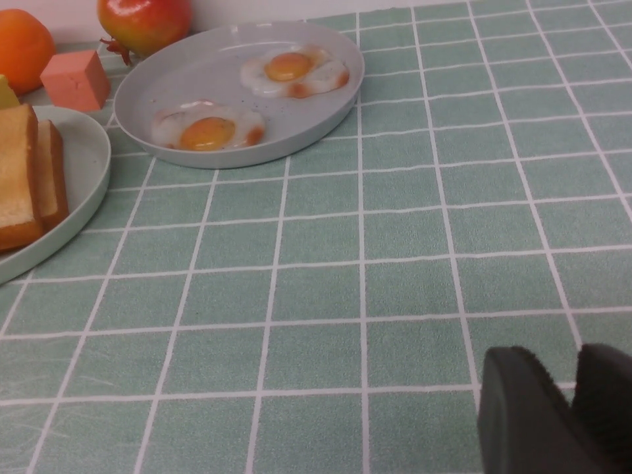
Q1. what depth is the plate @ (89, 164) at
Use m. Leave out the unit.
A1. 0.415

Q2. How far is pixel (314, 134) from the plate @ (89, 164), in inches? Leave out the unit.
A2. 6.2

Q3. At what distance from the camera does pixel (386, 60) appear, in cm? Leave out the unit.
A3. 47.9

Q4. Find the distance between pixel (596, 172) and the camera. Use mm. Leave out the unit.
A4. 350

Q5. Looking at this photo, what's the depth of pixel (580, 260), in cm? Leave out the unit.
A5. 30.4

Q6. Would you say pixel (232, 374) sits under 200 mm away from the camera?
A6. no

